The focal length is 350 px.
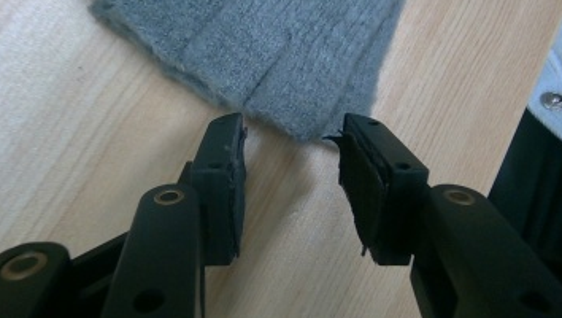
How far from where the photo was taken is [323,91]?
12.0 centimetres

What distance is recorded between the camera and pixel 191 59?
0.341 feet

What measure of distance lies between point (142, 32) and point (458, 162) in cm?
12.7

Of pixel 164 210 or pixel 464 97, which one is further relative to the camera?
pixel 464 97

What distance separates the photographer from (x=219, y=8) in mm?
107

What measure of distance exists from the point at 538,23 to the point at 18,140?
20.7cm

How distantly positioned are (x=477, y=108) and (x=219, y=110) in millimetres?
107

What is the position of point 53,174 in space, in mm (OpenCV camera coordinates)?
(-66, 4, 98)

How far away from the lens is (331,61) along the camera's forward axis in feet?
0.397

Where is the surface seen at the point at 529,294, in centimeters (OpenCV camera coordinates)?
(3.7, 2.0, 5.3)

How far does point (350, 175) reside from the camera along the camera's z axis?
0.332ft

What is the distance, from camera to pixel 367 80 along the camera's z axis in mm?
128

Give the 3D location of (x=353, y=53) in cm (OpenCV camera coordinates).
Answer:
(2.6, -3.8, 12.4)

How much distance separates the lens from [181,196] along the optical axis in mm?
73

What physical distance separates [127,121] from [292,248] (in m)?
0.068

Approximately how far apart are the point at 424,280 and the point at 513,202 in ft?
0.416

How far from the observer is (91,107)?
100 millimetres

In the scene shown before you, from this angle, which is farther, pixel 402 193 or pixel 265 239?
pixel 265 239

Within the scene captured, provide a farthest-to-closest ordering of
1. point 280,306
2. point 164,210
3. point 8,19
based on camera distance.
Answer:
point 280,306, point 8,19, point 164,210

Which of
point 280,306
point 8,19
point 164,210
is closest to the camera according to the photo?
point 164,210

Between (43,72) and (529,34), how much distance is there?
19.0 centimetres

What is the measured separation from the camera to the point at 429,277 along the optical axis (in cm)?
7.4

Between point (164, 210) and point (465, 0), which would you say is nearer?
point (164, 210)
